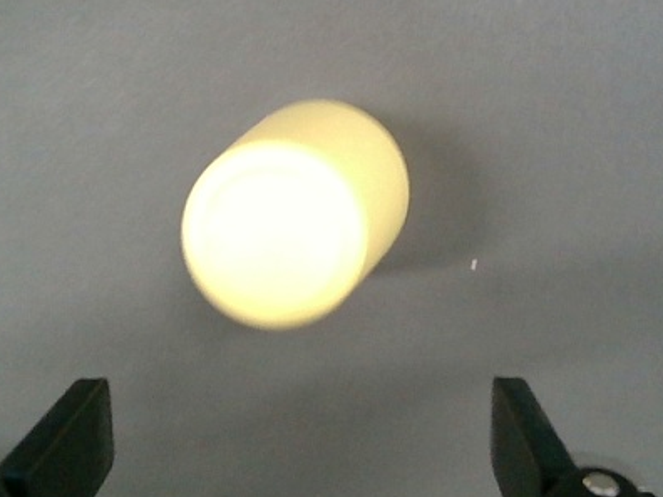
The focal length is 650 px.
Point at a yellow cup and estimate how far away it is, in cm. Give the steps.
Pixel: (298, 211)
Edges: (231, 148), (362, 279)
Size in pixels = √((362 − 231)² + (279 − 148)²) = 185 px
Actual size ≈ 5.5 cm
Depth = focal length × actual size / size in pixels = 650 × 5.5 / 185 = 19.3 cm
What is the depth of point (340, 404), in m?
0.284
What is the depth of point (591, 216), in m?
0.263
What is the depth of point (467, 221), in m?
0.268
